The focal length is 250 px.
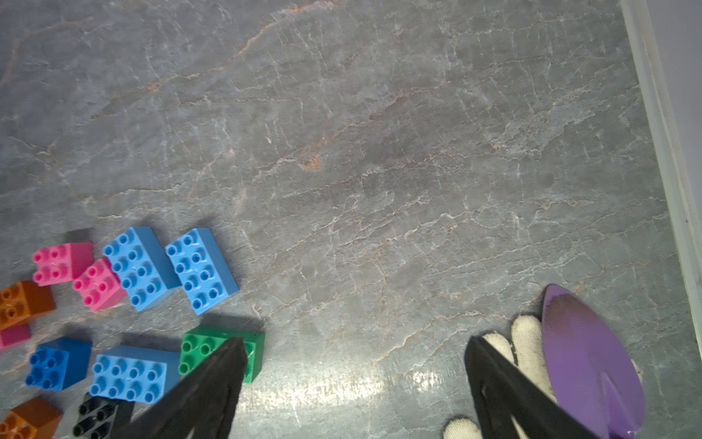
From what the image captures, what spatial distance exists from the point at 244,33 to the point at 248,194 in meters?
0.152

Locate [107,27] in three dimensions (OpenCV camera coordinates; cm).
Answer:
(-25.6, -18.0, 25.5)

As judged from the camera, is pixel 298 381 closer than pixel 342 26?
Yes

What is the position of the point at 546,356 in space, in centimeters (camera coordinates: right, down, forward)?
(15.2, 10.5, 19.3)

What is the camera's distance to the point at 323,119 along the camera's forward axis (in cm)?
23.6

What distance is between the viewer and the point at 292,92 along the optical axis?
24.0 centimetres

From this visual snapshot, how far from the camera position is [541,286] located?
0.215 m

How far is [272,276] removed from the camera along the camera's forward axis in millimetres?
228

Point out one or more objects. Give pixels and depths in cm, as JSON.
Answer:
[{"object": "green brick", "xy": [197, 350], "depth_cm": 20.8}]

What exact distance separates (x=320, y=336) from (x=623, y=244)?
277 millimetres

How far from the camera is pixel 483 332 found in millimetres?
215

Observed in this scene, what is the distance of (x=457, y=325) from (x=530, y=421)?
0.531 ft

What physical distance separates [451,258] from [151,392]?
0.902ft

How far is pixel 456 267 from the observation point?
220 millimetres

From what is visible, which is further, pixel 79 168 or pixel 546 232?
pixel 79 168

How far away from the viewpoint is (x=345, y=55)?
240 millimetres

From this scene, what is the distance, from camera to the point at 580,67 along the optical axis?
0.228m

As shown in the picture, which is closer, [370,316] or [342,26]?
[370,316]
